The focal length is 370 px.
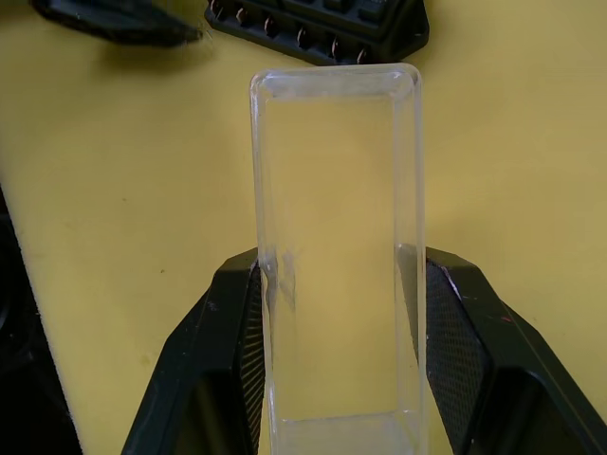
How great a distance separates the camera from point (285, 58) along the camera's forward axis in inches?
7.00

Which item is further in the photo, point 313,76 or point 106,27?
point 106,27

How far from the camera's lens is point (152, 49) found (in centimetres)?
19.3

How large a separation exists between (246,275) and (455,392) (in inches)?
1.80

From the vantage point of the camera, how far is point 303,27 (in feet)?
0.52

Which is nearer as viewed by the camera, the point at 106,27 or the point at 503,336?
the point at 503,336

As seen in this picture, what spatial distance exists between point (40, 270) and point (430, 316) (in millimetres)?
197

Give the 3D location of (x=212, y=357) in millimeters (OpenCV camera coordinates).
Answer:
(-14, 22, 60)

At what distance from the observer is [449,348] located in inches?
2.80

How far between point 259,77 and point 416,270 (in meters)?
0.06

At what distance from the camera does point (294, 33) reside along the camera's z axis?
166 millimetres

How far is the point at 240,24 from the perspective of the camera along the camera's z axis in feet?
0.58

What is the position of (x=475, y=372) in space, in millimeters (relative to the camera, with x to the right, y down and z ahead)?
(29, 25, 62)

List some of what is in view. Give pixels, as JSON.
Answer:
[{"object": "clear cover", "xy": [337, 246]}]

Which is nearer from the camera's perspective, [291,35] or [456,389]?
[456,389]

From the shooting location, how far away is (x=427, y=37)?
0.15 meters

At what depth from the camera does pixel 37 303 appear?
19.0 cm

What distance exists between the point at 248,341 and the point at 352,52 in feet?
0.44
